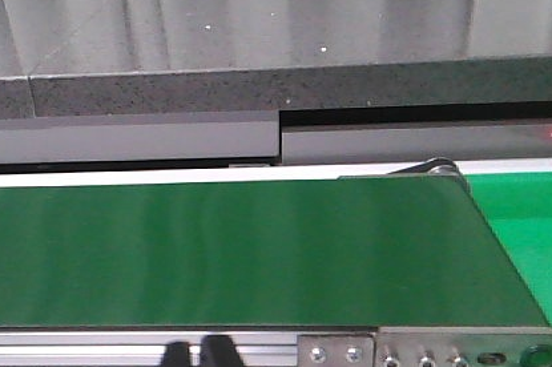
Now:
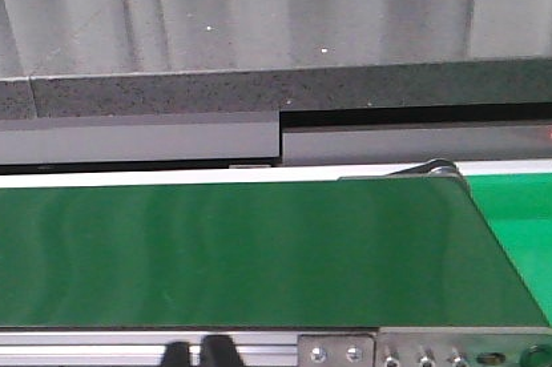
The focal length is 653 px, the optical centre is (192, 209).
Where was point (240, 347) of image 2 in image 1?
[240, 347]
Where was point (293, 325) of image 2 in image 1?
[293, 324]
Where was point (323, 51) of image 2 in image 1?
[323, 49]
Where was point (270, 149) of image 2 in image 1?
[270, 148]
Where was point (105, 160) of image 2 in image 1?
[104, 159]
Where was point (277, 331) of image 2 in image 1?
[277, 331]
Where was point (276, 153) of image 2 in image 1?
[275, 152]
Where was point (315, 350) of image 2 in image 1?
[315, 350]
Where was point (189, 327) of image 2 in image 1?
[189, 327]
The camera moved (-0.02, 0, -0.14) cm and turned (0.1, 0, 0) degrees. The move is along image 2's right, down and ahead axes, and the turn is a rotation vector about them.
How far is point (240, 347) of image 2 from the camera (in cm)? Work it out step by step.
In image 1: (240, 347)
Lens distortion: small
Without the rotation = (240, 347) rotated by (-0.1, 0, 0) degrees = (240, 348)
Parallax in y = 348 - 347 = 1 px, too small to triangulate
Estimated depth ≈ 30.1 cm
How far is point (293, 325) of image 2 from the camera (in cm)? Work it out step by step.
In image 1: (293, 324)
Lens distortion: small
Without the rotation = (293, 324) rotated by (-0.1, 0, 0) degrees = (293, 325)
Parallax in x = 293 - 293 = 0 px, too small to triangulate
Estimated depth ≈ 29.5 cm
